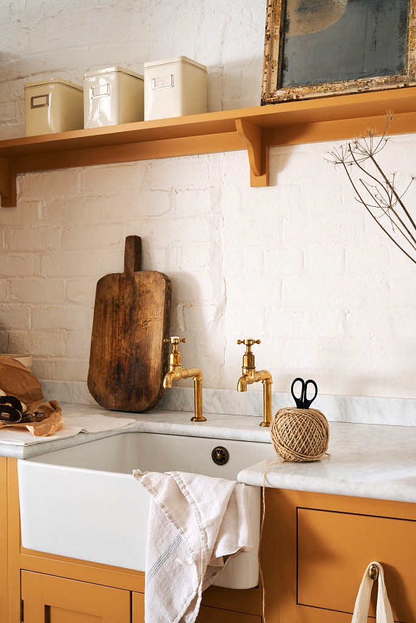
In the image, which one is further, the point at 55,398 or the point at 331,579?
the point at 55,398

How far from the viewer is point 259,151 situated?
1.92 metres

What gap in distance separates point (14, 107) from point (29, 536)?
1.53 m

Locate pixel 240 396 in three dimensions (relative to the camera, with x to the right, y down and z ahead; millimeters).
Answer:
(97, 252, 1980)

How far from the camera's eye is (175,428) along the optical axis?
6.00 feet

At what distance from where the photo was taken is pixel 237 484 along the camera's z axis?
4.23 feet

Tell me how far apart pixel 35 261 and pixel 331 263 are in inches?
41.1

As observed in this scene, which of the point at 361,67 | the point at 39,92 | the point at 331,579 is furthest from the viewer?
the point at 39,92

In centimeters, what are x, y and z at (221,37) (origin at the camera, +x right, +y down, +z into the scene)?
(4, -83, 204)

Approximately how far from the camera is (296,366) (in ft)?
6.29

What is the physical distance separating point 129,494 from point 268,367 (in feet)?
2.36

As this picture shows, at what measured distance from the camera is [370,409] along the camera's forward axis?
1.81 meters

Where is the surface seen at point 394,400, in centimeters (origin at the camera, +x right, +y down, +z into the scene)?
(49, 24, 178)

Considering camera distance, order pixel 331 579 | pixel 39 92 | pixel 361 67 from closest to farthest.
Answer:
pixel 331 579, pixel 361 67, pixel 39 92

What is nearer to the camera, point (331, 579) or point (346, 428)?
point (331, 579)

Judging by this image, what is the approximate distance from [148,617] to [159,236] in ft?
3.86

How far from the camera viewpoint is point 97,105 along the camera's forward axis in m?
2.05

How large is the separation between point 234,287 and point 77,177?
0.68 m

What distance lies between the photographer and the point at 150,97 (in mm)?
1957

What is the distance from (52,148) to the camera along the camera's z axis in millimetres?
2209

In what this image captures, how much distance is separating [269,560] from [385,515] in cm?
25

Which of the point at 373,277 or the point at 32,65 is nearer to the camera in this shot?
the point at 373,277

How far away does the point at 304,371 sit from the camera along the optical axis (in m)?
1.91
